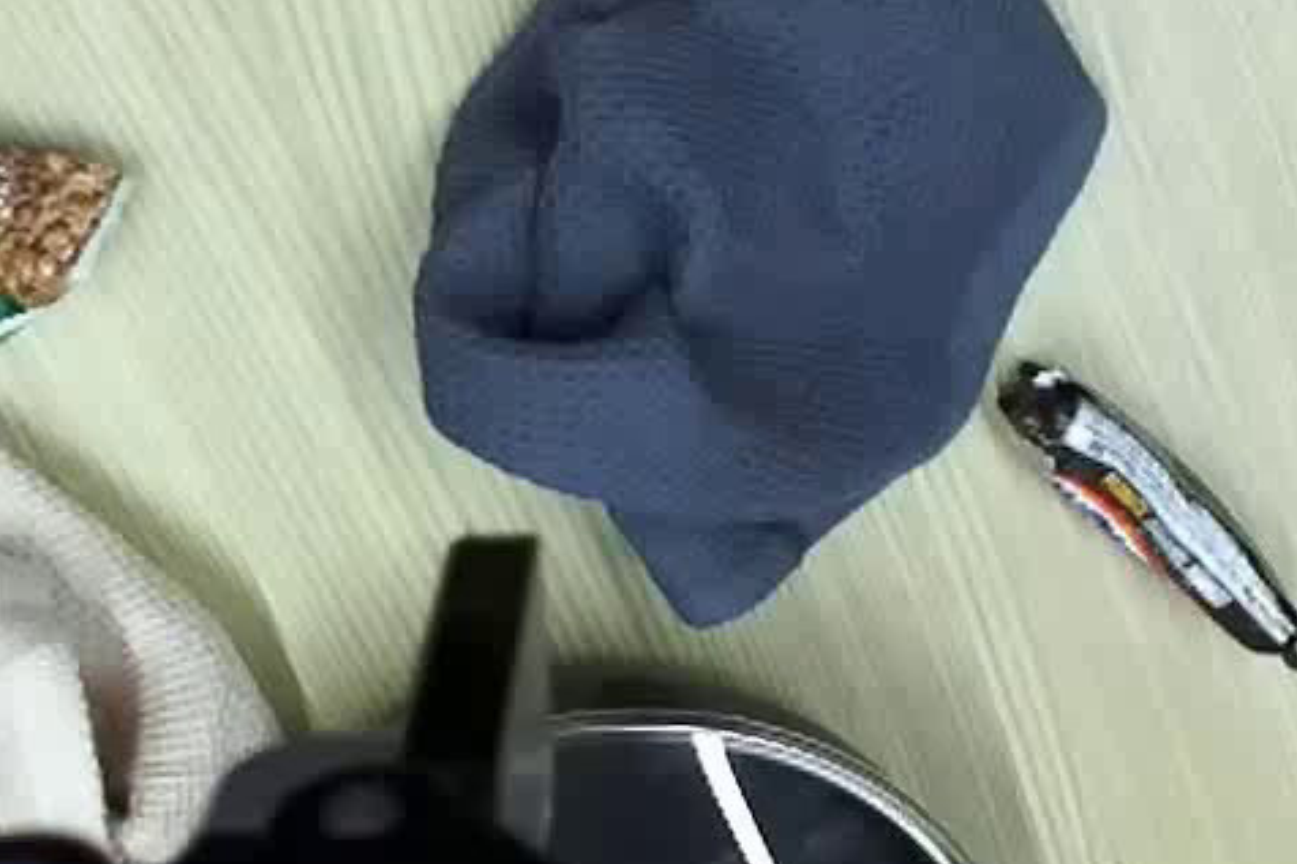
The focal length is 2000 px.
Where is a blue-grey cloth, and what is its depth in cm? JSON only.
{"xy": [780, 121], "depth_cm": 54.7}
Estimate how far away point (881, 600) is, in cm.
64.4
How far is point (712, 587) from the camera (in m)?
0.582
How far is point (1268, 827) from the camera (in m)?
0.707
